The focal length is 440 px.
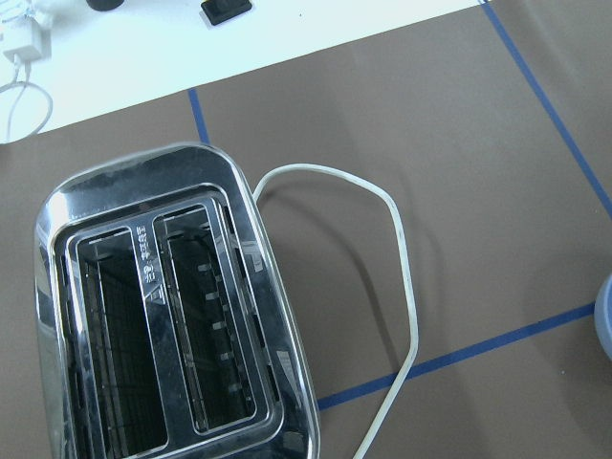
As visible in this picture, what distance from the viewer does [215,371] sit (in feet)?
1.096

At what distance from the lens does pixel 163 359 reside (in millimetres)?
271

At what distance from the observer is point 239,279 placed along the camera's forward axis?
289 millimetres

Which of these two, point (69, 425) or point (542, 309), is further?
point (542, 309)

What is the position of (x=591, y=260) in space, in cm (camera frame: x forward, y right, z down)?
(46.6, 30.1, 3.1)

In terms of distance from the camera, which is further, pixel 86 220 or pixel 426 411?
pixel 426 411

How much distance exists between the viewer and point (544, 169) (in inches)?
19.85

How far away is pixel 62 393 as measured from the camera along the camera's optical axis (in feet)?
0.874

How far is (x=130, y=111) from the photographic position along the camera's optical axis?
0.561 meters

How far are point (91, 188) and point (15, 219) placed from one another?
0.901 ft

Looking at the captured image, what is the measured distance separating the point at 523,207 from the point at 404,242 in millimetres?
142

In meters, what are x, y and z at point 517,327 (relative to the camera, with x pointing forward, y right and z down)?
(0.446, 0.213, 0.097)

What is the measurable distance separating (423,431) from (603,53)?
0.511m

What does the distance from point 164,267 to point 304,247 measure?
212 mm

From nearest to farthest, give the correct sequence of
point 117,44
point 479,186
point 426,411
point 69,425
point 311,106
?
1. point 69,425
2. point 426,411
3. point 479,186
4. point 311,106
5. point 117,44

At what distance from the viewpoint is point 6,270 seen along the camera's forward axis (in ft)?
1.619

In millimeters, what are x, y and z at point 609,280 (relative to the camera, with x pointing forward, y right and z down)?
(410, 281, 46)

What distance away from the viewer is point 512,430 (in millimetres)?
414

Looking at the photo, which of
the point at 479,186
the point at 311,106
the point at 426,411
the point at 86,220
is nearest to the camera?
the point at 86,220

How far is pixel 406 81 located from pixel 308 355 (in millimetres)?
352

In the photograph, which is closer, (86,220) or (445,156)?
(86,220)

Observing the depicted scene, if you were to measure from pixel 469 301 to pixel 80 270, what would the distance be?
0.360 meters

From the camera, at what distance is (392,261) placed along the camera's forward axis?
18.72 inches
